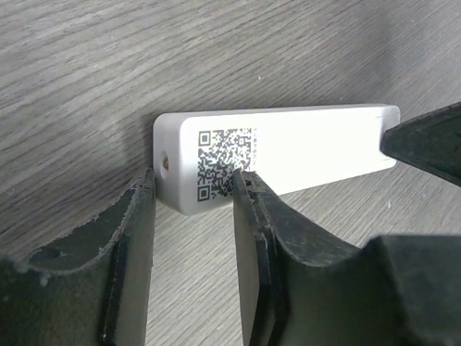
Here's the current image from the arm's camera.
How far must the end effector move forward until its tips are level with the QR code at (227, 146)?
0.8 cm

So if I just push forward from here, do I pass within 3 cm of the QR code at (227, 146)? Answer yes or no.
Yes

